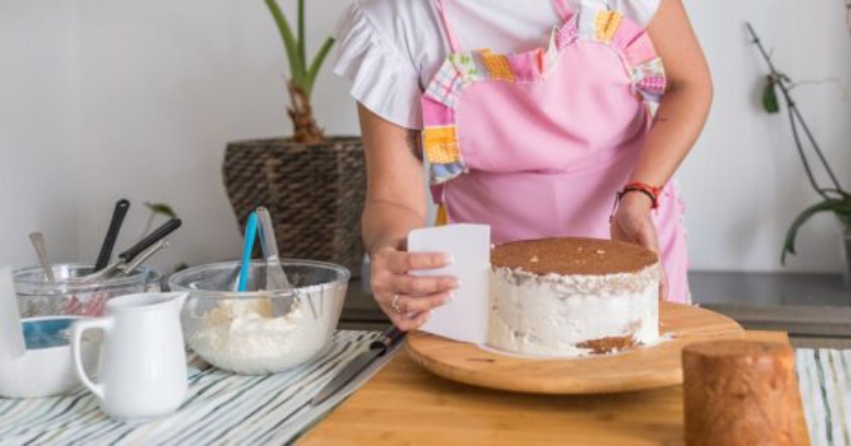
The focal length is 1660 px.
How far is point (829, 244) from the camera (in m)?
3.078
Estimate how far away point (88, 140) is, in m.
3.530
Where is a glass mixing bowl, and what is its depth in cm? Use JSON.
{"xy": [260, 314], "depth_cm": 190.0}
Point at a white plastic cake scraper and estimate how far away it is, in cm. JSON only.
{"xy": [467, 275], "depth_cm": 188.0}
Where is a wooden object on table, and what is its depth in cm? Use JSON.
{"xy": [577, 369], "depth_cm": 176.2}
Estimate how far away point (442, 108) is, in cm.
221.7
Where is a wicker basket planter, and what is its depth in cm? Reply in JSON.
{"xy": [302, 194], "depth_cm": 303.0}
